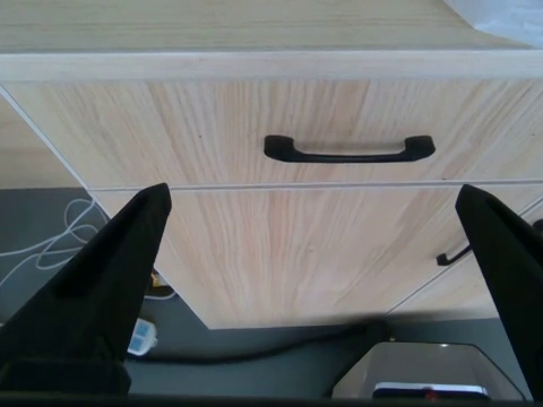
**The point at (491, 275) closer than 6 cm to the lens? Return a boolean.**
False

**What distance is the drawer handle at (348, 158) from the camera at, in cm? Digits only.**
27.4

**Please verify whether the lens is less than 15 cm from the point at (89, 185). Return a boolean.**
False

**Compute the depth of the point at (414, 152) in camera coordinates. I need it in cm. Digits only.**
27.7

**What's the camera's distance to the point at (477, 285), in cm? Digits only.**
66.8

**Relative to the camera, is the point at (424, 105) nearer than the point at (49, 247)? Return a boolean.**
True

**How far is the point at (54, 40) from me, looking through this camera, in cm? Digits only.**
21.7

